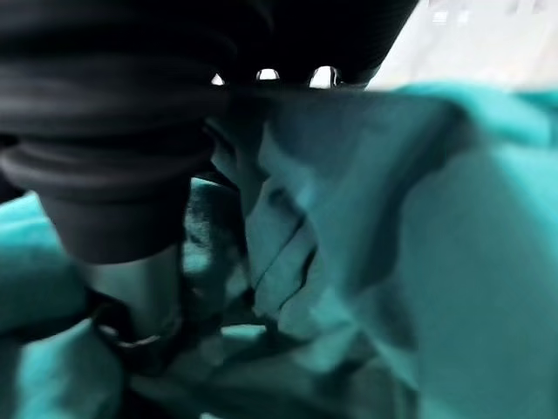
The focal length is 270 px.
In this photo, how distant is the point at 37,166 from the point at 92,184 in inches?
0.67

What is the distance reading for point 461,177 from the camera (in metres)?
0.09

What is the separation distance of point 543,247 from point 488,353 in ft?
0.12

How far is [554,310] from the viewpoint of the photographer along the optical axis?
7.2 cm

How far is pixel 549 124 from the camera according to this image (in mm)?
85

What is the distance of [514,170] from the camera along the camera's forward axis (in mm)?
78

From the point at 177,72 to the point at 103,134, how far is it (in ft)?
0.09

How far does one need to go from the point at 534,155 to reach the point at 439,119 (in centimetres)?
2.8

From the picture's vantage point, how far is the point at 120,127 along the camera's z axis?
0.07m

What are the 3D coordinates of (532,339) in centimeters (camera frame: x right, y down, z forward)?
(7.6, 3.3, 7.7)

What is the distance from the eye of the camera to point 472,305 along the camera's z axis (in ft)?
0.29

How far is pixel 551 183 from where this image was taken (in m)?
0.08

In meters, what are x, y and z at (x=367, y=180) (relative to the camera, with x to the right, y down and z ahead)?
(0.037, -0.015, 0.100)

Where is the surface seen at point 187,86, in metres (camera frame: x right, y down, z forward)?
(-0.024, -0.042, 0.086)

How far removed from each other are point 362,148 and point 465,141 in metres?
0.03

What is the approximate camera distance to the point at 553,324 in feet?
0.24

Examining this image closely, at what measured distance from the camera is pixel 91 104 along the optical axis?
68 mm

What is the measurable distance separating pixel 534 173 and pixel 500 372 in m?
0.06
